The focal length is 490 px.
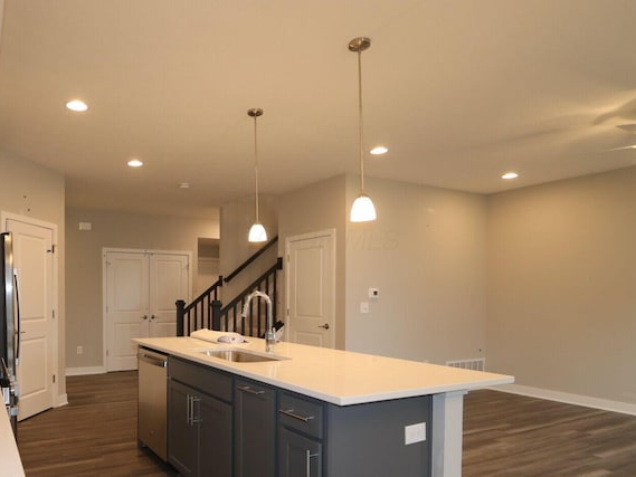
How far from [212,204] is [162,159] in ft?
9.45

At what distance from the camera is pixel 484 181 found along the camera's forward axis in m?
6.21

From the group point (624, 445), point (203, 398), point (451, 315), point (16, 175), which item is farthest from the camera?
point (451, 315)

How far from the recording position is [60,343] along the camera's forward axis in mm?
5825

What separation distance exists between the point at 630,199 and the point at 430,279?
244 cm

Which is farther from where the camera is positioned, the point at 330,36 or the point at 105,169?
the point at 105,169

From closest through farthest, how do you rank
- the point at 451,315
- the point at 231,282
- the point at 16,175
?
the point at 16,175, the point at 451,315, the point at 231,282

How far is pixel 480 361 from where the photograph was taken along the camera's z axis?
687cm

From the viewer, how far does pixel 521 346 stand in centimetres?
647

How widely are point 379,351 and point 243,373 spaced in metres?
3.48

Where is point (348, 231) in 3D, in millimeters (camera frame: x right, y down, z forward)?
(349, -78, 5705)

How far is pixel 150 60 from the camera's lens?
9.56ft

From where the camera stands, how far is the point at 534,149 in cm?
476

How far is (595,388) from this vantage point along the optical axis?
562cm

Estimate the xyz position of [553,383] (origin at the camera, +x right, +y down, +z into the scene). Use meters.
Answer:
(2.91, 1.79, 6.04)

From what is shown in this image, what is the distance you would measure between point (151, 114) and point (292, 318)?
3.49 metres

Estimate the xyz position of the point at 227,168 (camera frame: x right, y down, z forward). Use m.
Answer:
(-1.02, -0.79, 5.59)

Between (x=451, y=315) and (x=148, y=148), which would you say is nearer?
(x=148, y=148)

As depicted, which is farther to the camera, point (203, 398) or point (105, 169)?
point (105, 169)

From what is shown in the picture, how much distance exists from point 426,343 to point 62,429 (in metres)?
4.19

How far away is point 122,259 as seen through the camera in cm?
865

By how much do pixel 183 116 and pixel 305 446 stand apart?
2.73 m

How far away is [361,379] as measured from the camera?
2.34 m
